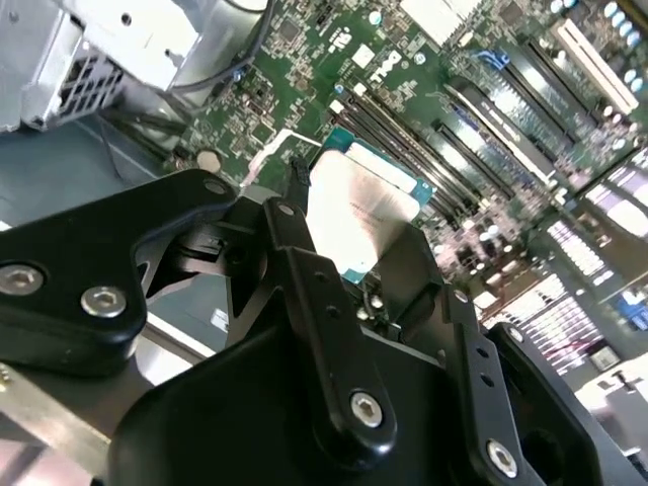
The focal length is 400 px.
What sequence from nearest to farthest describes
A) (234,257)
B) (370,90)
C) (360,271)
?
(234,257)
(360,271)
(370,90)

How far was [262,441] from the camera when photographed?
0.060m

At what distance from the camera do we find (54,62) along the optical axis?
0.239 meters

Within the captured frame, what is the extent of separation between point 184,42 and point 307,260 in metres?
0.193

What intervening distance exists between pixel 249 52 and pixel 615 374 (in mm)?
317

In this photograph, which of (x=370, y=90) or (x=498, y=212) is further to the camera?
(x=498, y=212)

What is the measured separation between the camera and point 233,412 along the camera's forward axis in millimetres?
62

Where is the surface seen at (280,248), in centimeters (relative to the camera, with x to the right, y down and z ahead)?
(-1.0, 0.2, 9.6)

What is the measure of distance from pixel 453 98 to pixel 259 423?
286 mm

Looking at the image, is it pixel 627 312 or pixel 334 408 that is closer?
pixel 334 408

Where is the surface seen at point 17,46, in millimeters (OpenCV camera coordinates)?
(-179, -114, 233)

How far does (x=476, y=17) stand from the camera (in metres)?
0.279

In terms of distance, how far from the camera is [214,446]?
56 millimetres

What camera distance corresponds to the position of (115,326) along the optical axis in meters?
0.064

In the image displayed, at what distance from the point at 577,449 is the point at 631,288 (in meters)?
0.223

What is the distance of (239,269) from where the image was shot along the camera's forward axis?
0.112 meters

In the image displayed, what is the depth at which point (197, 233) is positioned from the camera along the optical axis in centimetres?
10.4

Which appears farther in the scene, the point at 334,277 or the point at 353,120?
the point at 353,120

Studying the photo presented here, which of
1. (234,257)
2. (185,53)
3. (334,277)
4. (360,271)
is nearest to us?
(334,277)

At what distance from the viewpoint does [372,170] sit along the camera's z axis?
0.146 meters

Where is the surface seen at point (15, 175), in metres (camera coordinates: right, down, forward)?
(-0.195, -0.041, 0.251)

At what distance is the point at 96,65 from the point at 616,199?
39.0cm

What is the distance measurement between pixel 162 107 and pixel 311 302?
32.1 centimetres
